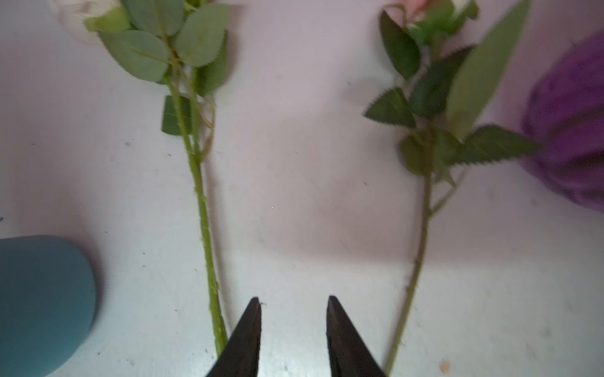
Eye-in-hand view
Is a rightward sweep from the image centre the one that risks meeting the blue vase at <47, 278>?

no

Treating the image as a 2D array with row 0 at the bottom, is the blue vase at <47, 278> in a higher-numbered row than the white rose at <72, 14>?

no

Treated as a south-up map, would the blue vase at <47, 278> lie to the north of the white rose at <72, 14>?

yes

